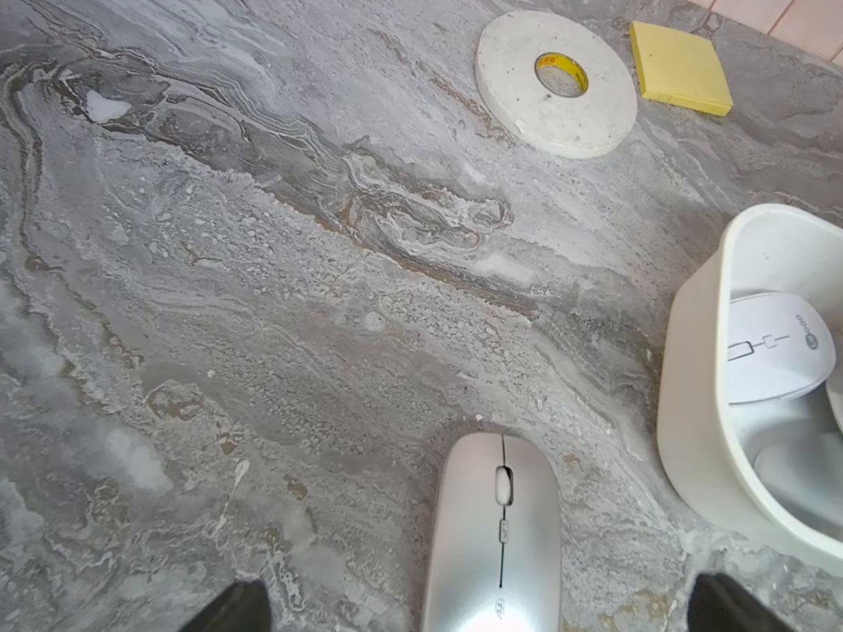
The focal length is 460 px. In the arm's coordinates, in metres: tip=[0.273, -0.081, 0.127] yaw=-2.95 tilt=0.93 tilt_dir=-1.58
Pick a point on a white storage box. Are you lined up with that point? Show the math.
White storage box: pixel (783, 250)
Where the gripper would land if lowered vertically: (411, 576)
Offset right in the picture ≈ 0.192 m
Offset up in the picture ≈ 0.151 m
Picture right, in the arm's axes = (cos(yaw), sin(yaw)) = (cos(-2.95), sin(-2.95)) = (-0.982, -0.190)
Picture up, in the arm's axes = (-sin(yaw), cos(yaw)) = (0.190, -0.982)
Move = offset right × picture right + offset up × picture up = 0.192 × (-0.982, -0.190) + 0.151 × (0.190, -0.982) = (-0.160, -0.185) m
New position = tip + move = (0.273, -0.081) + (-0.160, -0.185) = (0.113, -0.266) m
Length of the move = √((-0.160)² + (-0.185)²) = 0.245 m
Lined up (within 0.02 m)? 0.245 ≥ 0.02, so no
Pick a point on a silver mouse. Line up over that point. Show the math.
Silver mouse: pixel (493, 572)
Where the gripper would land if lowered vertically: (411, 576)
Offset right in the picture ≈ 0.029 m
Offset up in the picture ≈ 0.003 m
Picture right, in the arm's axes = (cos(yaw), sin(yaw)) = (cos(-2.95), sin(-2.95)) = (-0.982, -0.190)
Picture up, in the arm's axes = (-sin(yaw), cos(yaw)) = (0.190, -0.982)
Move = offset right × picture right + offset up × picture up = 0.029 × (-0.982, -0.190) + 0.003 × (0.190, -0.982) = (-0.028, -0.008) m
New position = tip + move = (0.273, -0.081) + (-0.028, -0.008) = (0.245, -0.089) m
Length of the move = √((-0.028)² + (-0.008)²) = 0.029 m
Lined up before moving (within 0.02 m)? 0.029 ≥ 0.02, so no
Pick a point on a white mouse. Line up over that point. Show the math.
White mouse: pixel (778, 339)
Where the gripper would land if lowered vertically: (411, 576)
Offset right in the picture ≈ 0.193 m
Offset up in the picture ≈ 0.109 m
Picture right, in the arm's axes = (cos(yaw), sin(yaw)) = (cos(-2.95), sin(-2.95)) = (-0.982, -0.190)
Picture up, in the arm's axes = (-sin(yaw), cos(yaw)) = (0.190, -0.982)
Move = offset right × picture right + offset up × picture up = 0.193 × (-0.982, -0.190) + 0.109 × (0.190, -0.982) = (-0.169, -0.144) m
New position = tip + move = (0.273, -0.081) + (-0.169, -0.144) = (0.104, -0.225) m
Length of the move = √((-0.169)² + (-0.144)²) = 0.222 m
Lined up before moving (within 0.02 m)? 0.222 ≥ 0.02, so no
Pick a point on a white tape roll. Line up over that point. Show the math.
White tape roll: pixel (581, 126)
Where the gripper would land if lowered vertically: (411, 576)
Offset right in the picture ≈ 0.100 m
Offset up in the picture ≈ 0.257 m
Picture right, in the arm's axes = (cos(yaw), sin(yaw)) = (cos(-2.95), sin(-2.95)) = (-0.982, -0.190)
Picture up, in the arm's axes = (-sin(yaw), cos(yaw)) = (0.190, -0.982)
Move = offset right × picture right + offset up × picture up = 0.100 × (-0.982, -0.190) + 0.257 × (0.190, -0.982) = (-0.049, -0.271) m
New position = tip + move = (0.273, -0.081) + (-0.049, -0.271) = (0.224, -0.352) m
Length of the move = √((-0.049)² + (-0.271)²) = 0.275 m
Lined up before moving (within 0.02 m)? 0.275 ≥ 0.02, so no
